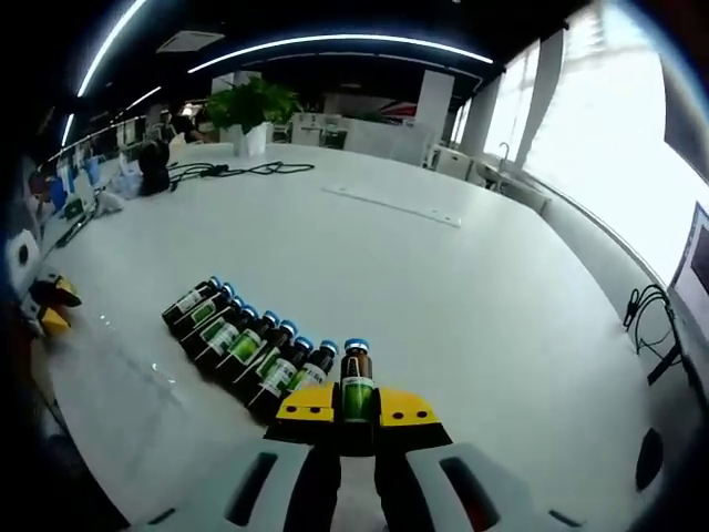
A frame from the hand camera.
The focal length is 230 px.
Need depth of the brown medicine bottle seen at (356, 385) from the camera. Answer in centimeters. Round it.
~10 cm
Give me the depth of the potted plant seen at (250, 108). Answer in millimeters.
~584 mm
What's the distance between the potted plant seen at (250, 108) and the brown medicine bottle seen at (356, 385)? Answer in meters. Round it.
~0.88 m
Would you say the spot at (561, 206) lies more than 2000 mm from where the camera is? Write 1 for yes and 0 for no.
0
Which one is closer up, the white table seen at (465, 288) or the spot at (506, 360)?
The spot at (506, 360)
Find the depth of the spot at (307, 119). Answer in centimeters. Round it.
~356 cm
